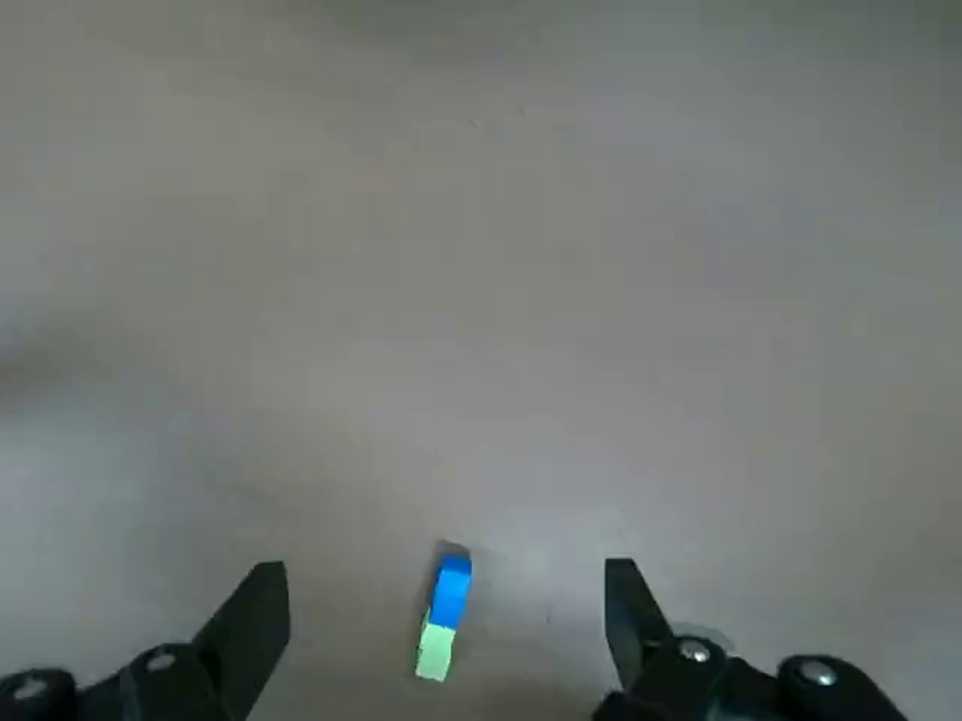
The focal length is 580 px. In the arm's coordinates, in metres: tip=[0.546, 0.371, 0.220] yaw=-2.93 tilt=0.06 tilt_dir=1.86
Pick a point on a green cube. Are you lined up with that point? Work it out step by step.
Green cube: at (433, 651)
Going straight down, the gripper lands at: (468, 392)
Offset right in the picture ≈ -0.025 m
Offset up in the picture ≈ -0.170 m
Picture right, in the arm's axes = (cos(yaw), sin(yaw)) = (cos(-2.93), sin(-2.93)) = (-0.978, -0.210)
Picture up, in the arm's axes = (-sin(yaw), cos(yaw)) = (0.210, -0.978)
Move = offset right * picture right + offset up * picture up = -0.025 * (-0.978, -0.210) + (-0.170) * (0.210, -0.978) = (-0.011, 0.172) m
Target = tip + move = (0.546, 0.371) + (-0.011, 0.172) = (0.535, 0.543) m
Distance to move = sqrt((-0.011)^2 + 0.172^2) = 0.172 m
Lined up (within 0.02 m)? 0.172 >= 0.02, so no
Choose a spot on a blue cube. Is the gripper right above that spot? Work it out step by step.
Blue cube: at (448, 583)
Going straight down, the gripper lands at: (468, 392)
Offset right in the picture ≈ -0.014 m
Offset up in the picture ≈ -0.119 m
Picture right, in the arm's axes = (cos(yaw), sin(yaw)) = (cos(-2.93), sin(-2.93)) = (-0.978, -0.210)
Picture up, in the arm's axes = (-sin(yaw), cos(yaw)) = (0.210, -0.978)
Move = offset right * picture right + offset up * picture up = -0.014 * (-0.978, -0.210) + (-0.119) * (0.210, -0.978) = (-0.011, 0.119) m
Target = tip + move = (0.546, 0.371) + (-0.011, 0.119) = (0.535, 0.490) m
Distance to move = sqrt((-0.011)^2 + 0.119^2) = 0.120 m
Lined up (within 0.02 m)? 0.120 >= 0.02, so no
